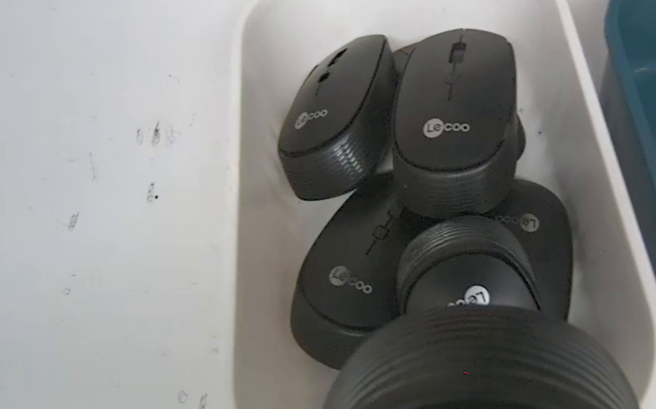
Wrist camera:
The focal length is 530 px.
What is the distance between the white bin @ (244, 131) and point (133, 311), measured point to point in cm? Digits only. 10.8
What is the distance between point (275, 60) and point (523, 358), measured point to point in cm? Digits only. 25.1
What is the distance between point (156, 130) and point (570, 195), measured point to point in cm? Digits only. 23.9
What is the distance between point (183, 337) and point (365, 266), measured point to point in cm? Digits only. 10.0
